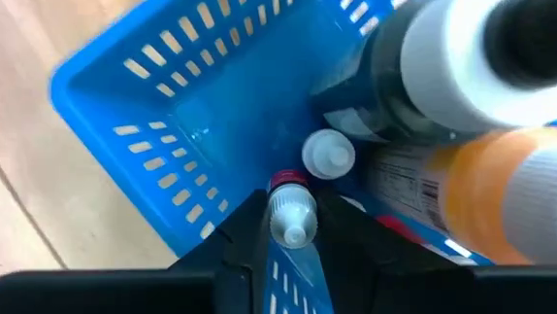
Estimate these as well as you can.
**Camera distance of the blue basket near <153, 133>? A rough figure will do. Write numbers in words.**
twelve centimetres

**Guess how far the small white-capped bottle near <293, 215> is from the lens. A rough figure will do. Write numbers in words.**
nine centimetres

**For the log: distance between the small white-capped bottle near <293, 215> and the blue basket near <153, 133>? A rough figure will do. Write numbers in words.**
six centimetres

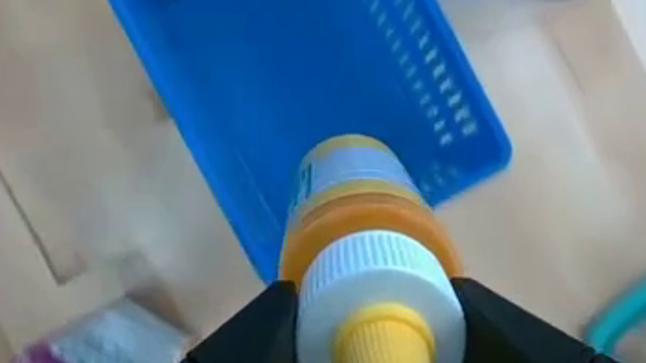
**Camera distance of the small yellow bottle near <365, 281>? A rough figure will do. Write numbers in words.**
nine centimetres

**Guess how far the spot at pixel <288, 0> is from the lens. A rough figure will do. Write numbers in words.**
twenty-nine centimetres

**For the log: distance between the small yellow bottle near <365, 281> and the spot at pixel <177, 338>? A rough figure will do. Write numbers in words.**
twenty centimetres

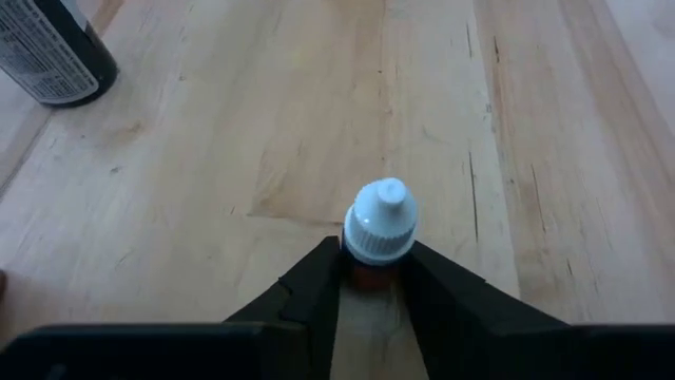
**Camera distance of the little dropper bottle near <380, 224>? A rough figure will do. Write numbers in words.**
eight centimetres

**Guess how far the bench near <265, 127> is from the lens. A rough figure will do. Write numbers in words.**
thirteen centimetres

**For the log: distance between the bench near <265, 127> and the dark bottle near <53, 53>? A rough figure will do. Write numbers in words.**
eight centimetres

